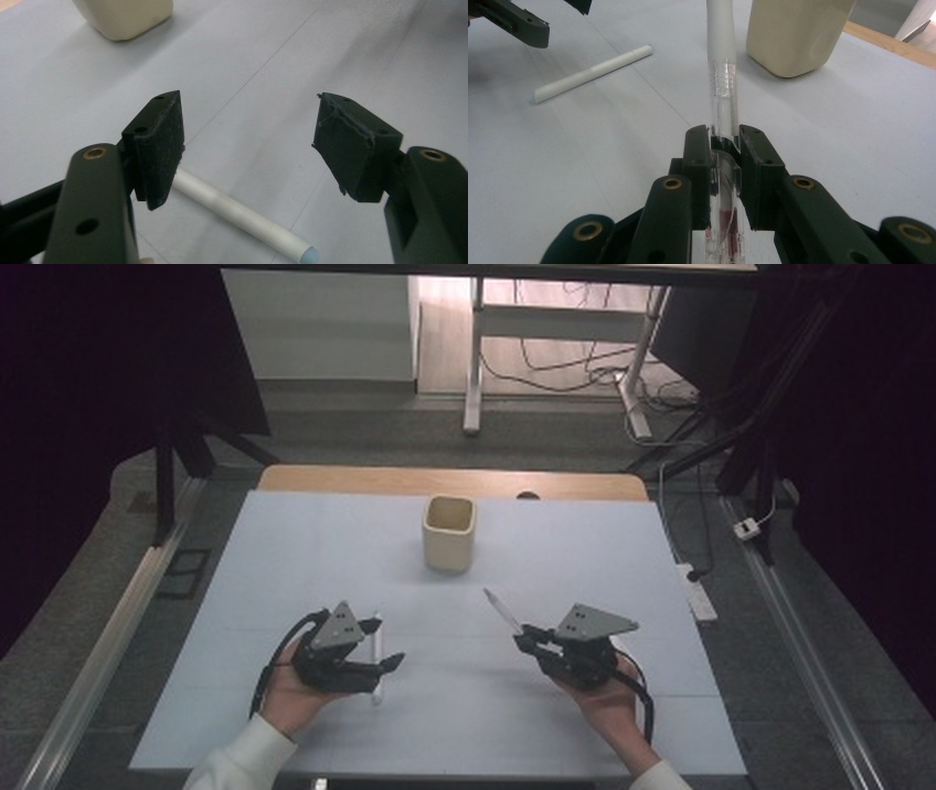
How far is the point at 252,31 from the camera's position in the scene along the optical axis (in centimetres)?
24.6

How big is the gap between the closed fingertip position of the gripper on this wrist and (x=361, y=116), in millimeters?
47

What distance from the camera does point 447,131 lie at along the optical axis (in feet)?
0.59

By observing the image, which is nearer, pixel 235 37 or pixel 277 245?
pixel 277 245

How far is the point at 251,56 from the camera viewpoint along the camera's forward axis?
0.23m

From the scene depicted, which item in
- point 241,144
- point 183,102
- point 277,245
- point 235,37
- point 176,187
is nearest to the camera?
point 277,245

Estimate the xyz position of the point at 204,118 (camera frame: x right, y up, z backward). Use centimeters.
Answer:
(-2.3, 1.1, -19.0)

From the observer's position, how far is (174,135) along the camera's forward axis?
9.9 centimetres

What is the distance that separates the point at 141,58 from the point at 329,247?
0.22 meters

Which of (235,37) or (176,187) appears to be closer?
(176,187)

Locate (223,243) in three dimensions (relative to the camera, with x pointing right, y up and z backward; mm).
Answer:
(-6, -67, -143)

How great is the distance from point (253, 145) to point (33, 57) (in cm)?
23.6

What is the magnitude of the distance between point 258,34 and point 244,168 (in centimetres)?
14.7

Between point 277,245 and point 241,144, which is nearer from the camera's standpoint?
point 277,245

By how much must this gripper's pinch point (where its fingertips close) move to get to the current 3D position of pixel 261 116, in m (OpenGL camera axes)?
(0.017, 0.007, -0.082)

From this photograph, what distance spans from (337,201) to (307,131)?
0.177 feet

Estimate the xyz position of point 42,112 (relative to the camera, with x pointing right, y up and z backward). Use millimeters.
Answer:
(-160, 16, -199)

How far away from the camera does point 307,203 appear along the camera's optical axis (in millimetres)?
153

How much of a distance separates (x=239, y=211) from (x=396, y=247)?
3.43 inches

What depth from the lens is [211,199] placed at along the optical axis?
0.15 meters

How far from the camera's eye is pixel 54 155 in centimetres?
17.7

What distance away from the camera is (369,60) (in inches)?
8.65

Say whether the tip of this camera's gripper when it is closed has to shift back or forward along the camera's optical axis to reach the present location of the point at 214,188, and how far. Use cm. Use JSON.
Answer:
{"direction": "forward", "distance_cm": 4.5}

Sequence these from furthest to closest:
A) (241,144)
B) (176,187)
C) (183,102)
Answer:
(183,102), (241,144), (176,187)

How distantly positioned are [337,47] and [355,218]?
16.0cm

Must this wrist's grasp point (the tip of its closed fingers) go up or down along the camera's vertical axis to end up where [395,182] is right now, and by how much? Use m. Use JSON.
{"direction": "down", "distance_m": 0.020}

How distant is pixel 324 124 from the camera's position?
103 millimetres
